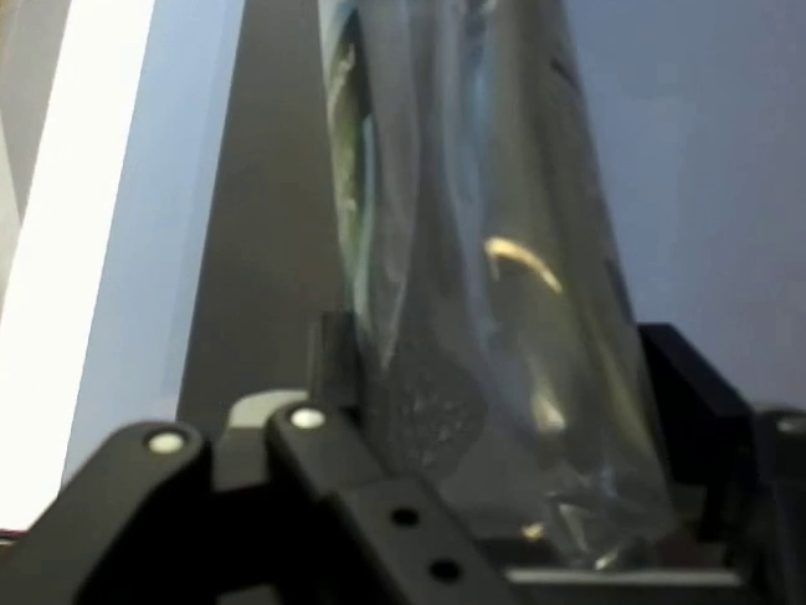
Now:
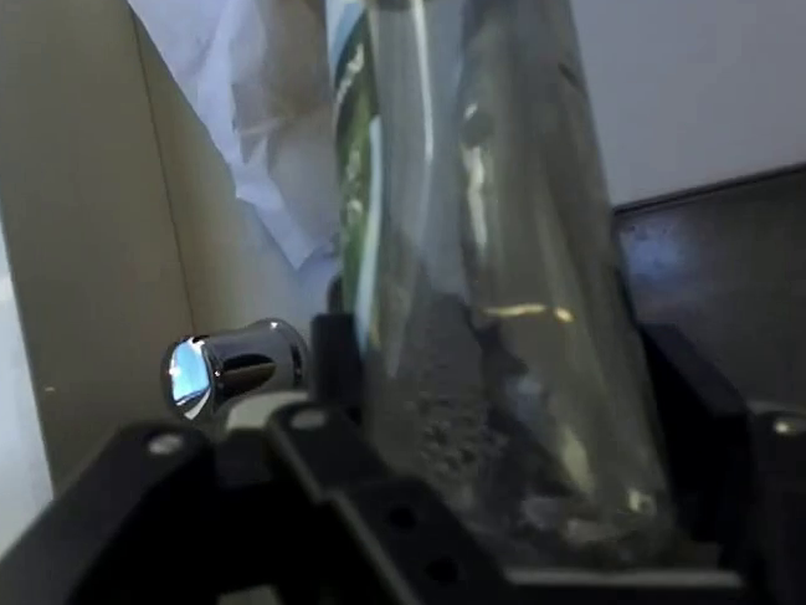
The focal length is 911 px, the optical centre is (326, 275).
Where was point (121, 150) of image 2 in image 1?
[313, 270]
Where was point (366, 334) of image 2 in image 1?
on the gripper
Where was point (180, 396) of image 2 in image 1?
hidden
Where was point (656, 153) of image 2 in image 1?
out of view
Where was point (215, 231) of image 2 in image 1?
hidden
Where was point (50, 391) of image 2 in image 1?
hidden
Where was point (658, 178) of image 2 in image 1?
out of view
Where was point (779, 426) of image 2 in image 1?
on the gripper
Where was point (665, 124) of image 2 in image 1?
out of view
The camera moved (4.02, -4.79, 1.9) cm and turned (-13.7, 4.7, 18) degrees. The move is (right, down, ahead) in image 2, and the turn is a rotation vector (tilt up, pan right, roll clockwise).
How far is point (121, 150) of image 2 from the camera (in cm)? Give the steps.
Match in image 1: (313, 270)
Lens distortion: small
Corrected for the turn = (313, 270) rotated by (13.7, -4.7, -18) degrees = (202, 67)
Parallax in y = 67 - 150 = -83 px
Pixels from centre = 67 - 275 = -208 px
Depth = (focal length * move down - pixels from centre * move ahead) / parallax = (911 * (-4.79) - (-208) * 1.9) / (-83) = (-4363.69 - (-395.2)) / (-83) = -3968.49 / (-83) = 47.8 cm
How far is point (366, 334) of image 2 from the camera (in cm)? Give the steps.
Match in image 1: it moves with the camera, so can't triangulate
Estimated depth: about 15.7 cm
